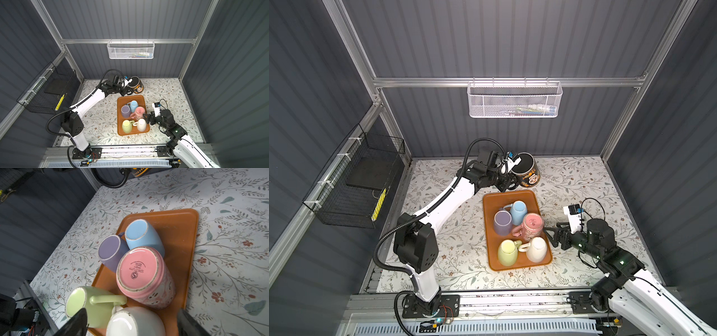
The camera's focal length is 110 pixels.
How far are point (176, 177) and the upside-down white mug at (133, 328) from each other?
Looks like 51.4 centimeters.

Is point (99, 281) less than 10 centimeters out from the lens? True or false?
False.

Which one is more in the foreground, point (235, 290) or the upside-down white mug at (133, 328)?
The upside-down white mug at (133, 328), by the look of it.

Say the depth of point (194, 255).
Depth: 26.8 centimeters.

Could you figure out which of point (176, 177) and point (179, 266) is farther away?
Point (176, 177) is deeper.

